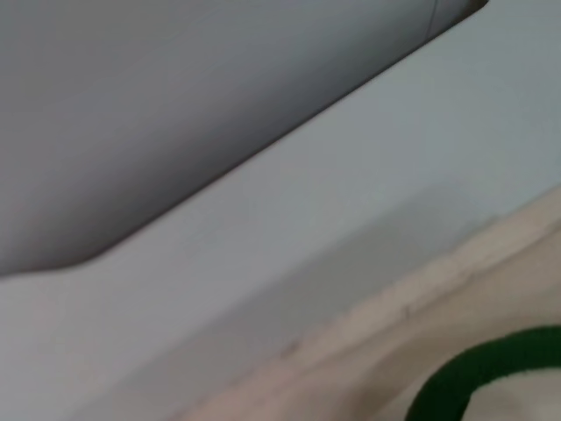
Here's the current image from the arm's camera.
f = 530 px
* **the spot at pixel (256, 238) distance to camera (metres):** 0.289
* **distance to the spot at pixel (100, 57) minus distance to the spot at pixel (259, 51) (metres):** -0.063
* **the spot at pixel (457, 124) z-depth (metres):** 0.319
